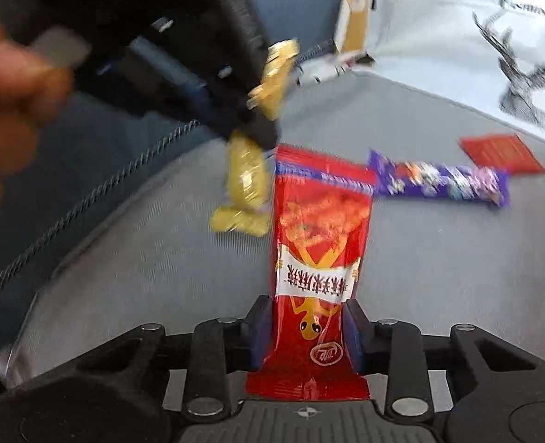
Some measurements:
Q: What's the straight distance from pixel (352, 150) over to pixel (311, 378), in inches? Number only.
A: 8.7
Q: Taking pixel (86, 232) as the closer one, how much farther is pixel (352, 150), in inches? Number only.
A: 2.5
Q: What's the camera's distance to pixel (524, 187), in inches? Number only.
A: 9.9
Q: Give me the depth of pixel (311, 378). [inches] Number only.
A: 4.8
